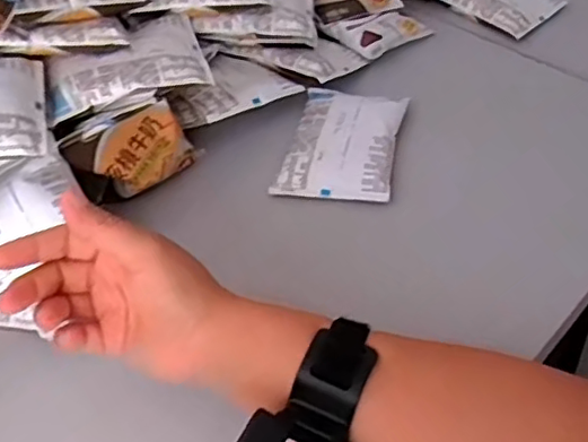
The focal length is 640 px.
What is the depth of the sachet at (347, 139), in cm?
57.2
